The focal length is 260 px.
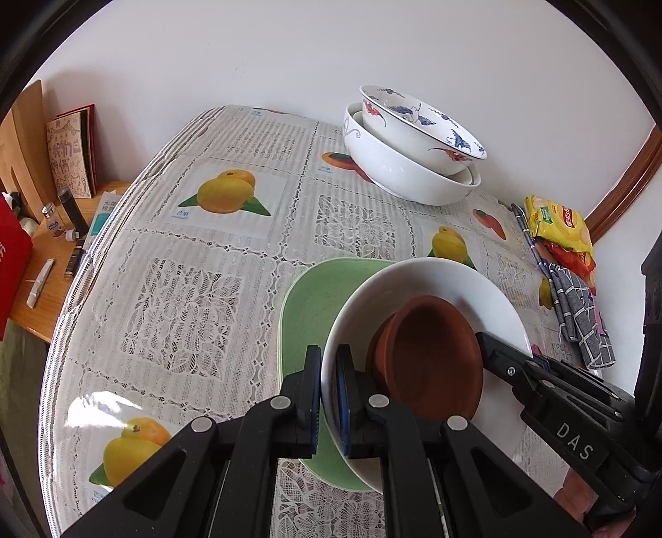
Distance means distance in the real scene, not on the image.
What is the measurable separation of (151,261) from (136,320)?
50mm

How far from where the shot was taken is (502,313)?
126 millimetres

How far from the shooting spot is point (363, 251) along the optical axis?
0.227 m

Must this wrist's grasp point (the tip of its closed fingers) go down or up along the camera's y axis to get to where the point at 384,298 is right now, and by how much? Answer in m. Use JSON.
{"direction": "up", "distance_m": 0.030}

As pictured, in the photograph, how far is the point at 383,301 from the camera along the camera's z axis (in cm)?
12.2

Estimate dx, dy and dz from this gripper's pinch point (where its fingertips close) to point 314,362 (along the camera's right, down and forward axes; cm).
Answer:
(-0.5, -0.5, -3.0)

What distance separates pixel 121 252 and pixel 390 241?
0.817 ft

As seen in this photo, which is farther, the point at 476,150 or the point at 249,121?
the point at 249,121

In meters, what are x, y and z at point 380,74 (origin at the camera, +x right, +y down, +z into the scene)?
(0.082, -0.328, 0.282)

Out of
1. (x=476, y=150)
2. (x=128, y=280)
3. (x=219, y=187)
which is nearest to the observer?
(x=128, y=280)

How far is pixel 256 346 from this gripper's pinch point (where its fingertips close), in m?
0.056

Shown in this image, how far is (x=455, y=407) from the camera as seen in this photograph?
11.2cm

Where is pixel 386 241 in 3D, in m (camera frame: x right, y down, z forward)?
(0.058, -0.046, 0.243)

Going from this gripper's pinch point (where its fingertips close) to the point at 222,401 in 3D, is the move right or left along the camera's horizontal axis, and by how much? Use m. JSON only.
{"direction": "left", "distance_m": 0.064}

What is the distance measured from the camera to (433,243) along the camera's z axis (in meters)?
0.262

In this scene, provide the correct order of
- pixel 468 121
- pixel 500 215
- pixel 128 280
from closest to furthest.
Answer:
pixel 128 280 → pixel 468 121 → pixel 500 215

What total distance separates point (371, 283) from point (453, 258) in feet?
0.642

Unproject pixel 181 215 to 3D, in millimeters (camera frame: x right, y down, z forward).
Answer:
(-129, -64, 192)

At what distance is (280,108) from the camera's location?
0.334 m

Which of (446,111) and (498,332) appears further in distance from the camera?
(446,111)

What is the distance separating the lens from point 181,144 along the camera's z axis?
9.45 inches

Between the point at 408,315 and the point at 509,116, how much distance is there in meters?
0.477

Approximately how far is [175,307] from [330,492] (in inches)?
6.39

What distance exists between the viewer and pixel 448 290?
137mm

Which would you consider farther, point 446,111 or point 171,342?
point 446,111

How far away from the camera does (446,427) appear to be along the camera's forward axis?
63 millimetres

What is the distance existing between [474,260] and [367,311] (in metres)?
0.234
